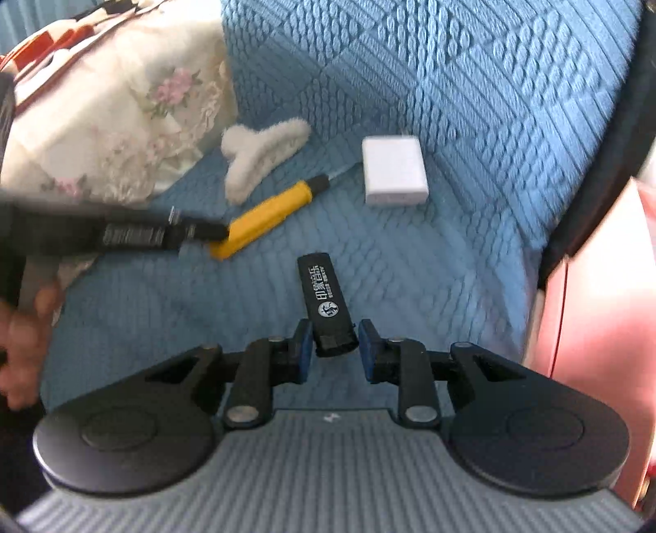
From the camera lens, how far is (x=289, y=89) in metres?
0.270

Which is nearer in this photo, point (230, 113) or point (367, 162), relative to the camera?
point (367, 162)

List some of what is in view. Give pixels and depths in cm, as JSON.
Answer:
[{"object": "yellow-handled screwdriver", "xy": [271, 213], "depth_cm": 23.8}, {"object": "white plug charger", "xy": [393, 171], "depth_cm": 23.4}]

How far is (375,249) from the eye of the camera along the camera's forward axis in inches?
8.93

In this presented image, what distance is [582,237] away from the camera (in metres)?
0.158

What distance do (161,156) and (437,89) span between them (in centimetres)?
27.2

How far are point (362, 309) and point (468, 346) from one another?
0.389 ft

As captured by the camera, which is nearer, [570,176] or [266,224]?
[570,176]

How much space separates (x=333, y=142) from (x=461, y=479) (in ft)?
0.966

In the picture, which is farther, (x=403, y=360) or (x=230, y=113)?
(x=230, y=113)

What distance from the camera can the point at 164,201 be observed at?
276 mm

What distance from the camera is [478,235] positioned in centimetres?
22.0

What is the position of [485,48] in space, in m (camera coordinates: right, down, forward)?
(0.103, -0.138, 0.151)

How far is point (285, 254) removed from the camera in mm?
230

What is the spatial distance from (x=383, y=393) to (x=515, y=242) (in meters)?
0.153

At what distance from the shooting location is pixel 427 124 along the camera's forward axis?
0.229 metres

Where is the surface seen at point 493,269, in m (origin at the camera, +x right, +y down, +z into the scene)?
(0.120, 0.013, 0.203)

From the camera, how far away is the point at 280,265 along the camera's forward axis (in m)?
0.224
